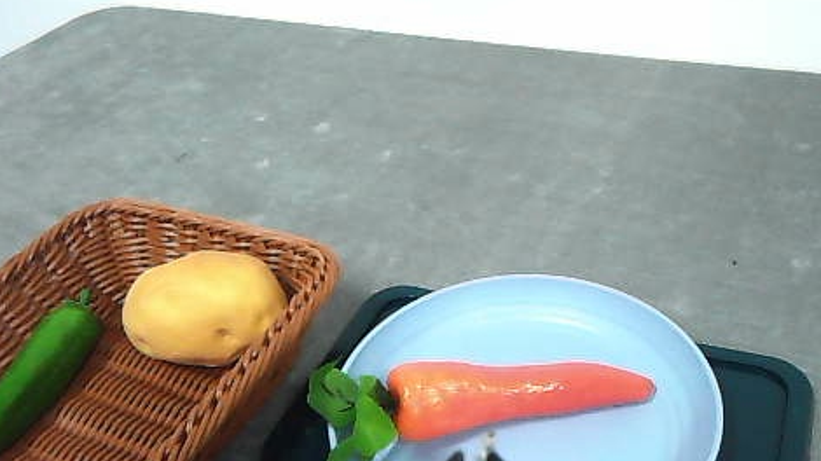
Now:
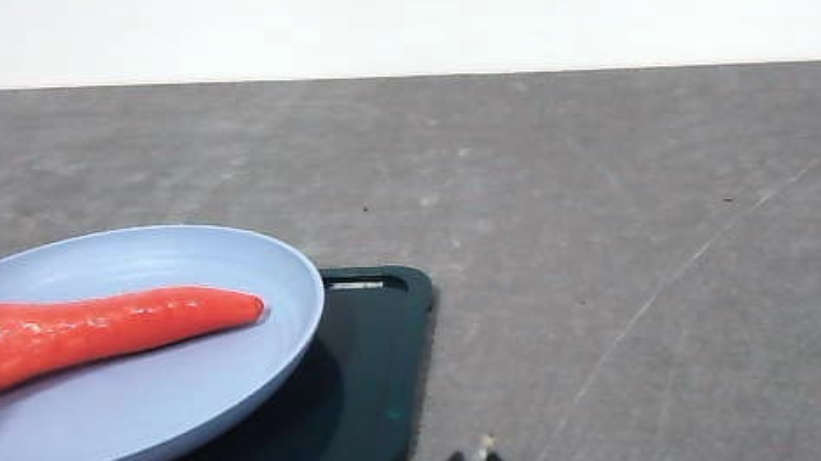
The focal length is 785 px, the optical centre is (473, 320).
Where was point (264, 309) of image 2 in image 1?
[656, 393]
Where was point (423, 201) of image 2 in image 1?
[795, 263]
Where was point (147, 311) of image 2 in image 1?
[565, 385]
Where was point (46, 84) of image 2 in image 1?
[418, 32]
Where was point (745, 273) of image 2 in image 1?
out of view
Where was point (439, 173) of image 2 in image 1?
[811, 226]
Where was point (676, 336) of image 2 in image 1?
out of view
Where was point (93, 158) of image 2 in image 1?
[472, 143]
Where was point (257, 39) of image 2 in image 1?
[626, 15]
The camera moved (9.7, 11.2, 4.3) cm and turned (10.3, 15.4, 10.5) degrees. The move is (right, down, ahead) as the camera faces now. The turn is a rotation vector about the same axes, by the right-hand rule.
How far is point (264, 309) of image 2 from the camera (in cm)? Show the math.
Same point in image 1: (656, 393)
Lens distortion: small
With the camera's turn undone = (656, 393) rotated by (-10.3, -15.4, -10.5) degrees = (468, 519)
Shift in y = 519 − 309 = 210 px
Pixels from centre = 519 − 320 = 199 px
Depth = (focal length × move down − pixels from centre × move ahead) / shift = (785 × 11.2 − 199 × 4.3) / 210 = (8792 − 855.7) / 210 = 7936.3 / 210 = 37.8 cm
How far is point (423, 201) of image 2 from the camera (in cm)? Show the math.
Same point in image 1: (795, 263)
Lens distortion: small
With the camera's turn undone = (795, 263) rotated by (-10.3, -15.4, -10.5) degrees = (566, 368)
Shift in y = 368 − 201 = 167 px
Pixels from centre = 368 − 320 = 48 px
Depth = (focal length × move down − pixels from centre × move ahead) / shift = (785 × 11.2 − 48 × 4.3) / 167 = (8792 − 206.4) / 167 = 8585.6 / 167 = 51.4 cm
